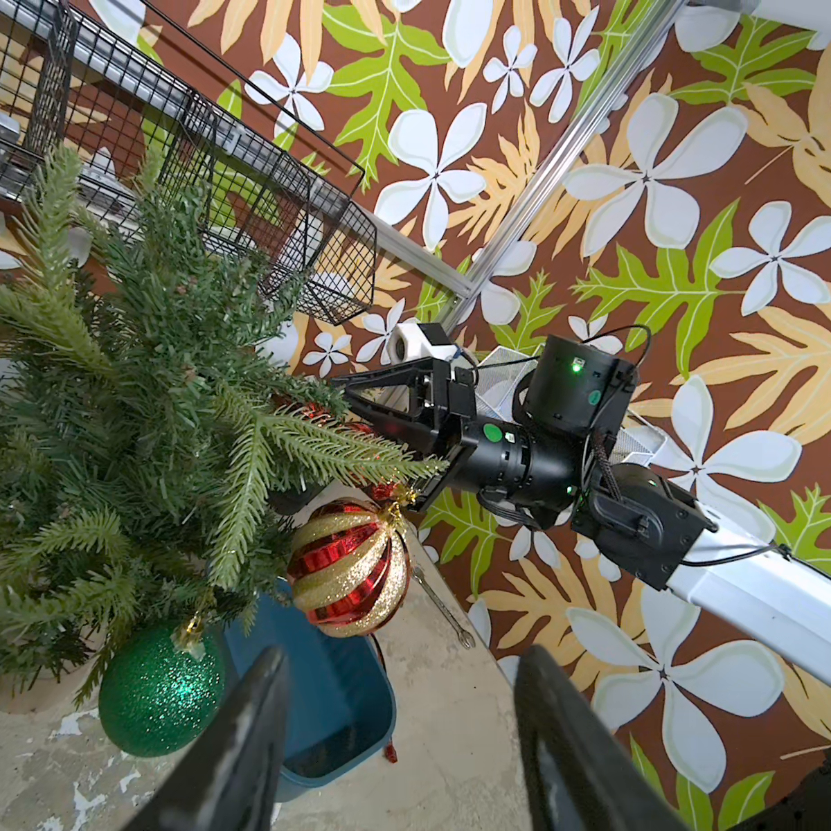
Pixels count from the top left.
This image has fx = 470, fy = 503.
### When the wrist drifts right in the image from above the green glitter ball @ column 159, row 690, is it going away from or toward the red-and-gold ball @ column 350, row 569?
toward

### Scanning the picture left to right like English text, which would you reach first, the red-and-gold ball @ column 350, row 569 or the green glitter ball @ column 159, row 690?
the green glitter ball

